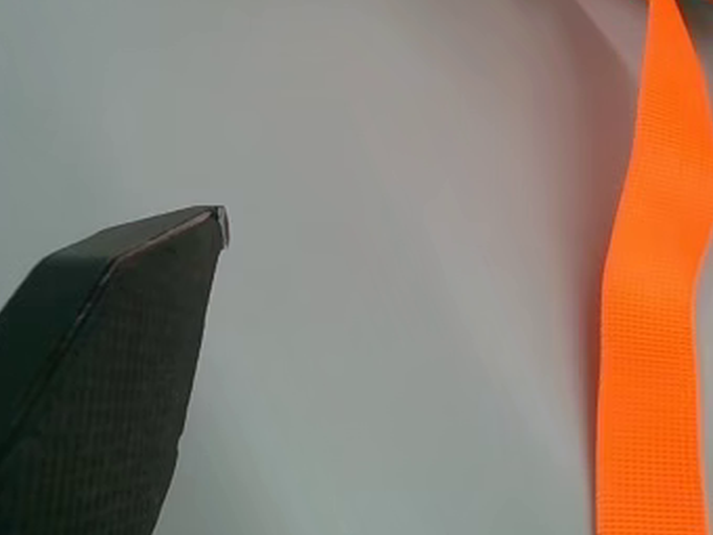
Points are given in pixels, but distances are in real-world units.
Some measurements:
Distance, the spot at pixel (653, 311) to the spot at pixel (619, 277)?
1.0cm.

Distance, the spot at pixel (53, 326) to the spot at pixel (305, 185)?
12.9cm.

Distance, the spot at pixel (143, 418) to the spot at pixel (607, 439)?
10.8cm.

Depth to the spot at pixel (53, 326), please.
7.0cm.

